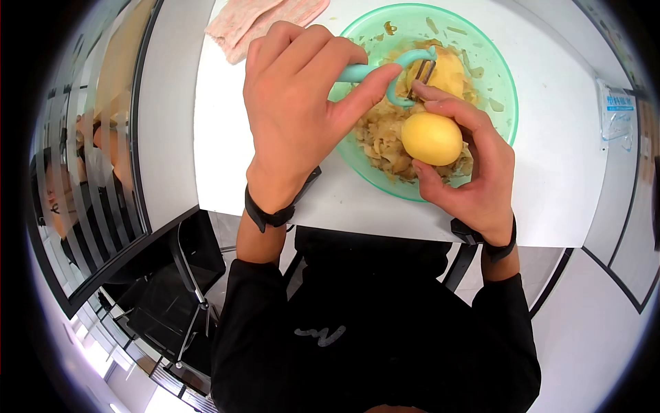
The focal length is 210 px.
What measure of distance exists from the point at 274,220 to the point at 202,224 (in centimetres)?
70.9

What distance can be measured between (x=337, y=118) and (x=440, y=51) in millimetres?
166

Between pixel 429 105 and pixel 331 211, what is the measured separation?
8.43 inches

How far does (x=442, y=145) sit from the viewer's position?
14.7cm

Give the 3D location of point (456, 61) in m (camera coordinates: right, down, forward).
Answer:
(0.131, -0.170, 0.183)

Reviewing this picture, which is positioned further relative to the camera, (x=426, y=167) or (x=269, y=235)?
(x=269, y=235)

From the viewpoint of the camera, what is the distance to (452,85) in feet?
0.593

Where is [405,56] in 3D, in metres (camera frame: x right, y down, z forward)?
(0.046, -0.116, 0.131)

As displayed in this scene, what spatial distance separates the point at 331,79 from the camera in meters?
0.119

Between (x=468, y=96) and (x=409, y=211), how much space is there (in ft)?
0.644

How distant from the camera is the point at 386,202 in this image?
309mm

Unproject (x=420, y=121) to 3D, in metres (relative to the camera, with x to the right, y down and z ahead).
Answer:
(0.058, -0.066, 0.152)

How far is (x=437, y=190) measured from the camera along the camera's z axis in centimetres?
16.6

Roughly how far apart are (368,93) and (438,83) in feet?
0.341

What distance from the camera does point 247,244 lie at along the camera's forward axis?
283 millimetres

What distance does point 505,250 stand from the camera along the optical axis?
209 millimetres

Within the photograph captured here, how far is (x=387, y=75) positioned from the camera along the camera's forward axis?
13.0cm

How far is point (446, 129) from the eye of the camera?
0.465 ft

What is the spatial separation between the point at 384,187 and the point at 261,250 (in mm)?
196
